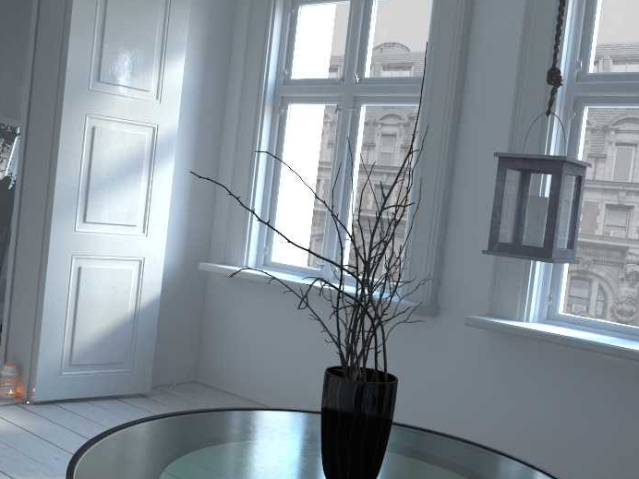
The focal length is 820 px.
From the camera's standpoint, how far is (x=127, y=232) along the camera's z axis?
431 centimetres

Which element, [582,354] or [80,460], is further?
[582,354]

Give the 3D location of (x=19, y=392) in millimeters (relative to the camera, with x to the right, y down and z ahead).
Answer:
(-1536, 786, 4143)

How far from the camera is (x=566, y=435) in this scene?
11.5 feet

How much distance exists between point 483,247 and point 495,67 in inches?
32.6

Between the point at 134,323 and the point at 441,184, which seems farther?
the point at 134,323

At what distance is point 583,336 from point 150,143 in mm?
2377

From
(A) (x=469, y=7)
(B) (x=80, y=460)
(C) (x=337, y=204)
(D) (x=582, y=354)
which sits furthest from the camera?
(C) (x=337, y=204)

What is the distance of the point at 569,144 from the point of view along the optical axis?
3.61 meters

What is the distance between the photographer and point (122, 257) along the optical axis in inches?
169

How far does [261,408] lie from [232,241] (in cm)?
223

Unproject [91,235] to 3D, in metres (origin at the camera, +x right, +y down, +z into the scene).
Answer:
(-1.17, -0.02, 4.16)

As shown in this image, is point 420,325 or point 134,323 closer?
point 420,325

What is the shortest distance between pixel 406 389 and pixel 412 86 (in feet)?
4.91

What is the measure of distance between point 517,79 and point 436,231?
30.5 inches

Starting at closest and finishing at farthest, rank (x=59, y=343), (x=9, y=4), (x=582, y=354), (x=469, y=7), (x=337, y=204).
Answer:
(x=582, y=354), (x=469, y=7), (x=59, y=343), (x=337, y=204), (x=9, y=4)

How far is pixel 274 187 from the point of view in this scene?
4.70m

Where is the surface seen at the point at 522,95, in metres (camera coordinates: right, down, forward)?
(0.89, -0.63, 3.63)

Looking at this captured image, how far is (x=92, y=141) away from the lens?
162 inches

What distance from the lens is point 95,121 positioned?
13.5 ft

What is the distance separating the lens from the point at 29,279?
4.13 m

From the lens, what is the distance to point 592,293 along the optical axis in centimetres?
355

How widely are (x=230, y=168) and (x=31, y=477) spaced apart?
2.28m
